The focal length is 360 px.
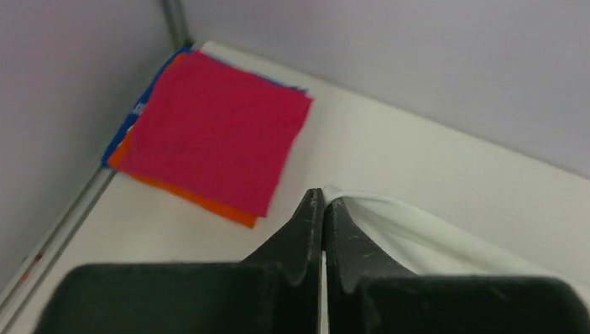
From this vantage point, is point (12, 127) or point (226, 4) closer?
point (12, 127)

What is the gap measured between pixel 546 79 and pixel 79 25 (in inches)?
25.75

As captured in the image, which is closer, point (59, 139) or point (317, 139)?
point (59, 139)

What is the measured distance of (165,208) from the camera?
560 mm

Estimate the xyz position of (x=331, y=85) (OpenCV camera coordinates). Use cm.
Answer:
(6.9, -15.5, 68.1)

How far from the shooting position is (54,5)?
43.5cm

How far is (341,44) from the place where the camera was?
59.9 cm

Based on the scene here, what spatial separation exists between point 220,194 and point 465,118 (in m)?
0.45

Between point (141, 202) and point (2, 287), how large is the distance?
194 millimetres

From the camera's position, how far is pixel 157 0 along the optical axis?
0.61m

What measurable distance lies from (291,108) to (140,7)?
0.29 metres

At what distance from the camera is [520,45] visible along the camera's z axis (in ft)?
1.56

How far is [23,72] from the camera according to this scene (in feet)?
1.42

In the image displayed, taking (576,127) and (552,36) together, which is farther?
(576,127)

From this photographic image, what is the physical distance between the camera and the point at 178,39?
712mm

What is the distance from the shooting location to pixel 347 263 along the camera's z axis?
3.06 inches

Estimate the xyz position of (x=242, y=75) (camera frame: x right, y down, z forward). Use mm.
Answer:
(-80, -141, 566)

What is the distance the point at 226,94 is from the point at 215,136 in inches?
2.79

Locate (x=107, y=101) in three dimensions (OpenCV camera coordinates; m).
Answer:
(-0.295, -0.104, 0.589)

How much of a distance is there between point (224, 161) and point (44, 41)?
0.824 ft

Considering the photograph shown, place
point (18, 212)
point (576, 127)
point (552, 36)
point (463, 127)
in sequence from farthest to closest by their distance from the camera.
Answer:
1. point (463, 127)
2. point (576, 127)
3. point (18, 212)
4. point (552, 36)

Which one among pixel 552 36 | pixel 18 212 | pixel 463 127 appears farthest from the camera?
pixel 463 127

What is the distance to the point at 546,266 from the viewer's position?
22.21 inches
